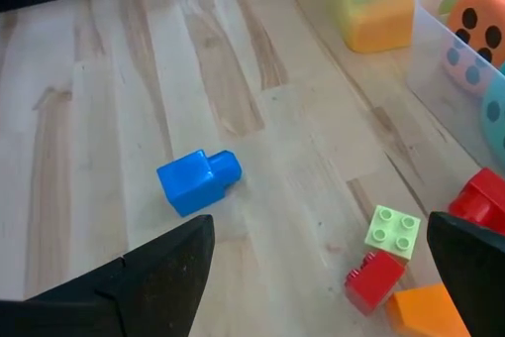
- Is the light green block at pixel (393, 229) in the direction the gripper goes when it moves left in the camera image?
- no
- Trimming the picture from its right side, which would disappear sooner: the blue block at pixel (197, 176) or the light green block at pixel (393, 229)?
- the light green block
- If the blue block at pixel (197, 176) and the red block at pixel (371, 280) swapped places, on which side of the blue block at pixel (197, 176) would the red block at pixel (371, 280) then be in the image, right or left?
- left
